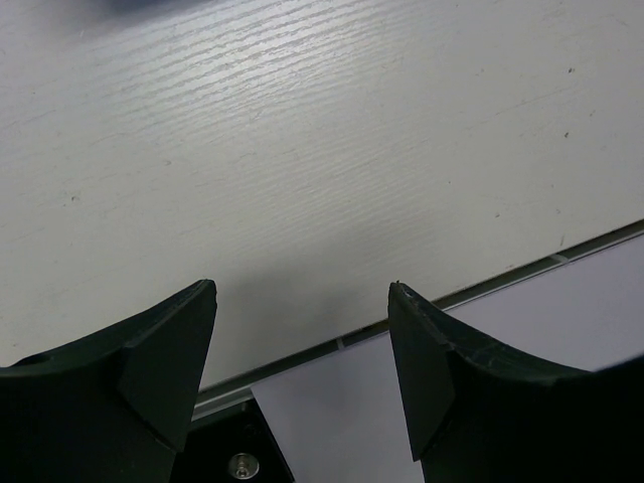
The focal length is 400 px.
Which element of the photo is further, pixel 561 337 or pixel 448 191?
pixel 561 337

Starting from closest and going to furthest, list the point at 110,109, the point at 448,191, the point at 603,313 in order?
the point at 110,109
the point at 448,191
the point at 603,313

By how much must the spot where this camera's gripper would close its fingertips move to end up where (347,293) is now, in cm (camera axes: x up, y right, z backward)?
(-1.2, 2.5, -8.9)

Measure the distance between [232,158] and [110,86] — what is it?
0.238 ft

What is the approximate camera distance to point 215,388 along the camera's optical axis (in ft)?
0.813

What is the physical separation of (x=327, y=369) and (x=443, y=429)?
17.0cm

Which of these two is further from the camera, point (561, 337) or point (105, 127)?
point (561, 337)

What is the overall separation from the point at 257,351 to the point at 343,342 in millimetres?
54

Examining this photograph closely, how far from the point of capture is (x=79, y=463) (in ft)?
0.232

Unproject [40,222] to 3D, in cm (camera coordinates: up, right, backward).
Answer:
(1.2, -15.2, -21.7)

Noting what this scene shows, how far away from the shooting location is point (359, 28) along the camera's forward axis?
0.680 ft

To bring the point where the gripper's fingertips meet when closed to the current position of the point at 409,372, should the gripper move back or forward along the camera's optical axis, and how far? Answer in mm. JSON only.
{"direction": "back", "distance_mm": 35}

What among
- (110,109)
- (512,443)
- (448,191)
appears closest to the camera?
(512,443)

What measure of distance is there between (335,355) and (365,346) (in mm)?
20

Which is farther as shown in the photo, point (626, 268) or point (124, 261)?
point (626, 268)

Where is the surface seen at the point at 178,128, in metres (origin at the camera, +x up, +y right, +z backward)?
(0.063, -0.073, -0.211)

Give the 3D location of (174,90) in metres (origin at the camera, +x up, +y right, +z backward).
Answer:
(0.082, -0.074, -0.207)

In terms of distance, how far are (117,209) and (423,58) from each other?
0.187m

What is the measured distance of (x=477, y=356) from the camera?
3.01 inches

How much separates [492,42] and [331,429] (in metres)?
0.250

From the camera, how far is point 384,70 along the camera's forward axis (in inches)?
8.37

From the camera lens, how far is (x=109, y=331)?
9.4 centimetres

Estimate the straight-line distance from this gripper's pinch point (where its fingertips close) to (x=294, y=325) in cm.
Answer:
9.7

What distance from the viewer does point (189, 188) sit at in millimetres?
219

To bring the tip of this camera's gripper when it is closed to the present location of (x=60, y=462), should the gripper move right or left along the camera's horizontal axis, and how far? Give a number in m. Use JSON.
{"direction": "left", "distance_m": 0.038}

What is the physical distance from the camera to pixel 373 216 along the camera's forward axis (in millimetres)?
230

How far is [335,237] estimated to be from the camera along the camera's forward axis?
0.757 ft
